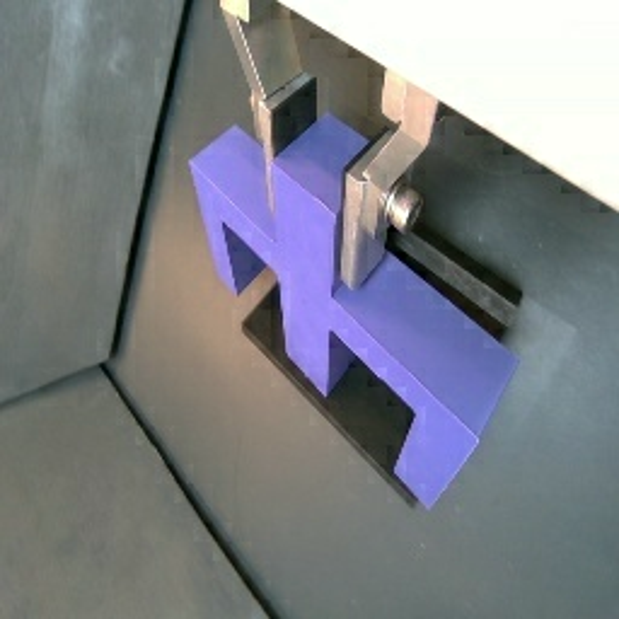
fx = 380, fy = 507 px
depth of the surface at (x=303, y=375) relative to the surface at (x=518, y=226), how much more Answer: 3.0 cm
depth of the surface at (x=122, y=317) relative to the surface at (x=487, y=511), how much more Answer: 15.9 cm
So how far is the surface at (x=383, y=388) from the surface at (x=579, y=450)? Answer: 9.1 cm
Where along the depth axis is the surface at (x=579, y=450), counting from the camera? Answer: 17.1 cm
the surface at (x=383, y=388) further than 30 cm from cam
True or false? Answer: false
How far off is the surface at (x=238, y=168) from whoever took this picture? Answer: 18.1 cm
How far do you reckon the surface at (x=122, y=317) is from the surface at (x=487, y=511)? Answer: 31.8 cm
